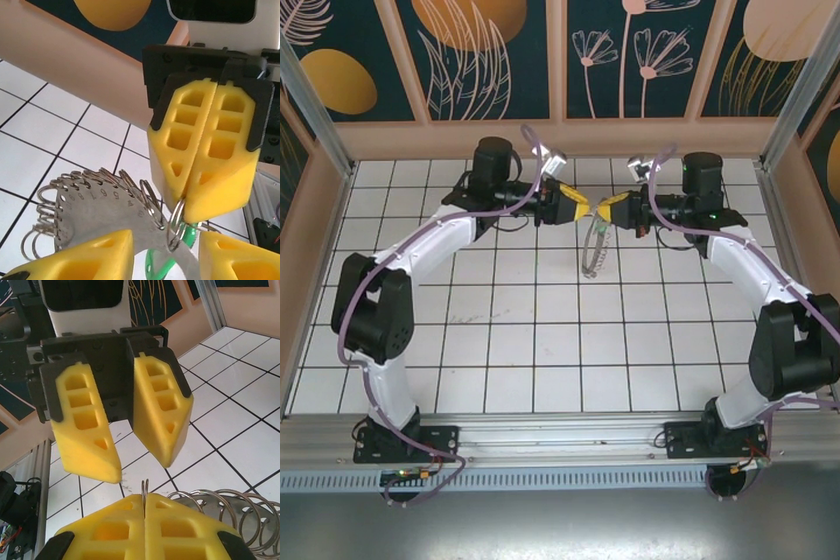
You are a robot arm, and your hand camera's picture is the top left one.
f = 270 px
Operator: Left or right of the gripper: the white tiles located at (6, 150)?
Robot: It's left for the white tiles located at (6, 150).
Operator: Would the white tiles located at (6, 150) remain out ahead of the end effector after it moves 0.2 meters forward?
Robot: Yes.
